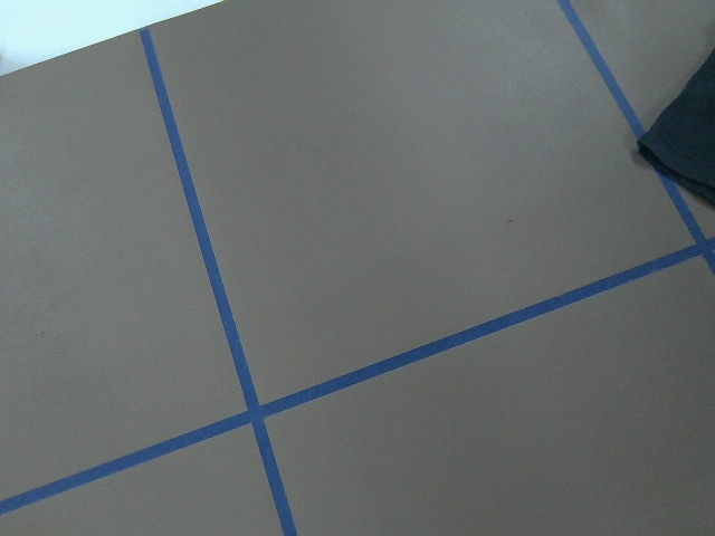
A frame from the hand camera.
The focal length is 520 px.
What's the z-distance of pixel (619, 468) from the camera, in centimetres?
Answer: Its depth is about 39.8 cm.
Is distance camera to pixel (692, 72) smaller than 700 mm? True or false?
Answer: True
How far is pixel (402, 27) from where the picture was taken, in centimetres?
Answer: Somewhere near 51.0 cm.
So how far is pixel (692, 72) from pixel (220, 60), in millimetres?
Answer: Best guess: 448 mm.
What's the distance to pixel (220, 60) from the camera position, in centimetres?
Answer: About 50.9 cm from the camera.
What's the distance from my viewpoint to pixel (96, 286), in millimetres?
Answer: Roughly 455 mm.
